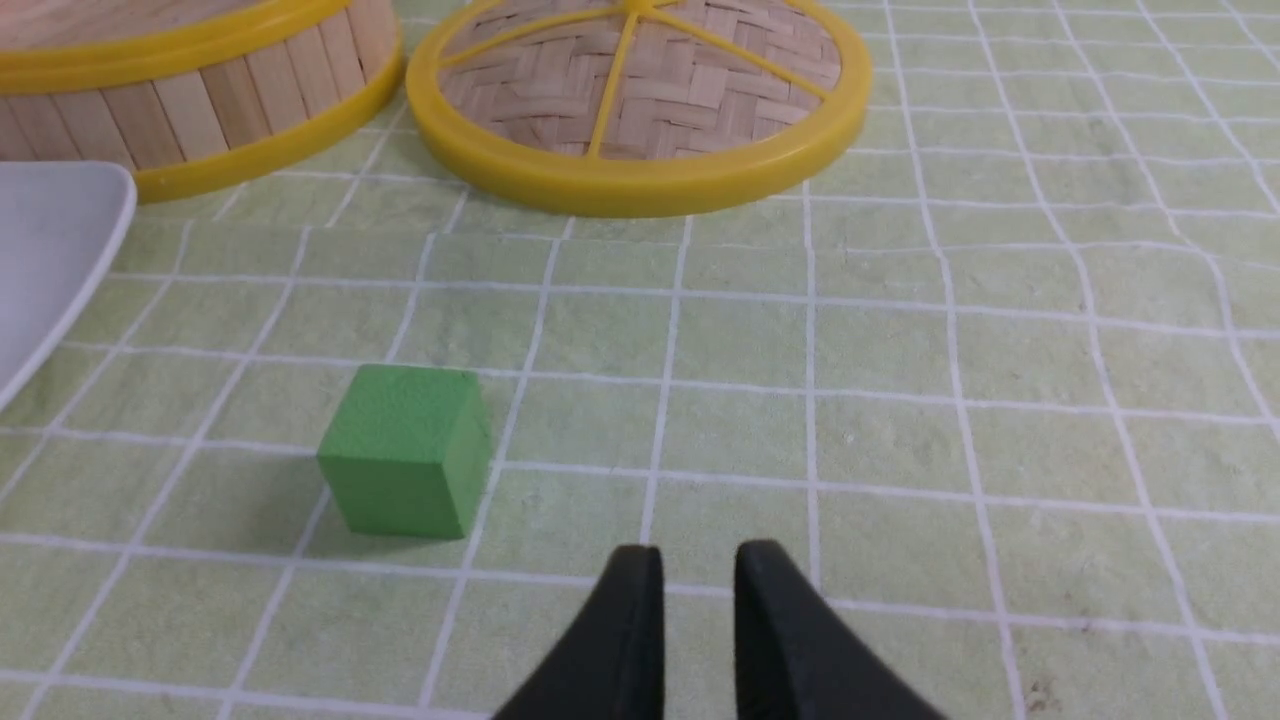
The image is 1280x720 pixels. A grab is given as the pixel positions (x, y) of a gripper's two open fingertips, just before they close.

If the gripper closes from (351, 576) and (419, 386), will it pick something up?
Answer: Yes

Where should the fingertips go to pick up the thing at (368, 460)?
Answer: [[283, 567], [548, 410]]

